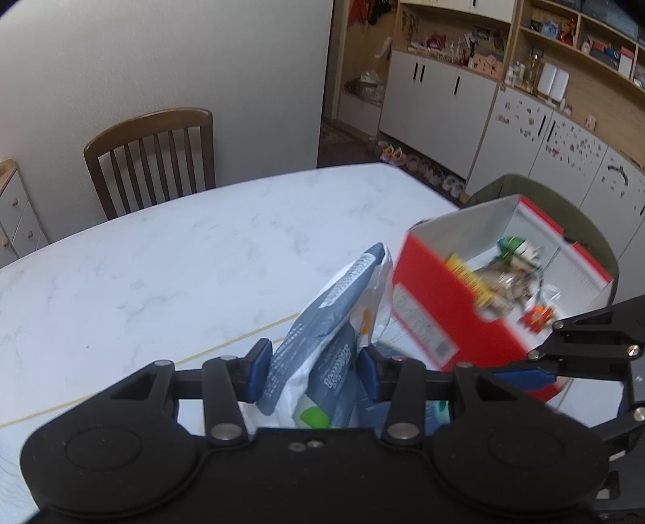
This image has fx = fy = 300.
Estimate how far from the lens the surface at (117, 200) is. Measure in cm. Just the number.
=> 87.2
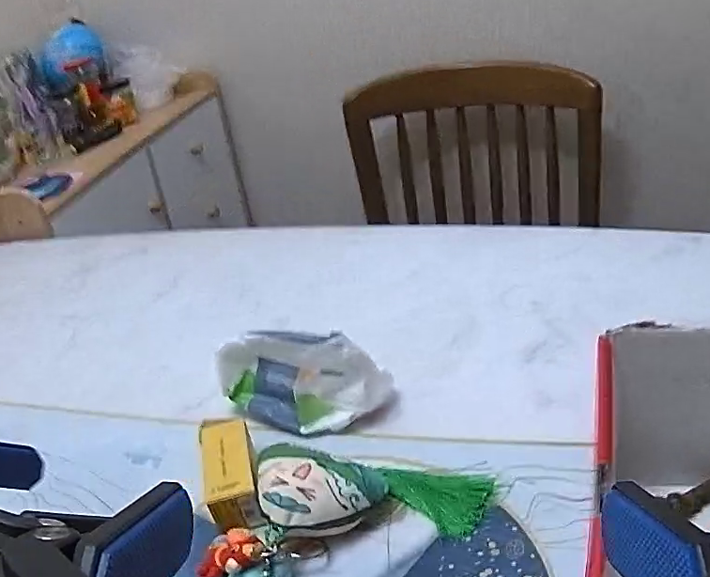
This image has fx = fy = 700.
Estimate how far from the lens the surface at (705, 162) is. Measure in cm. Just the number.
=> 122.2
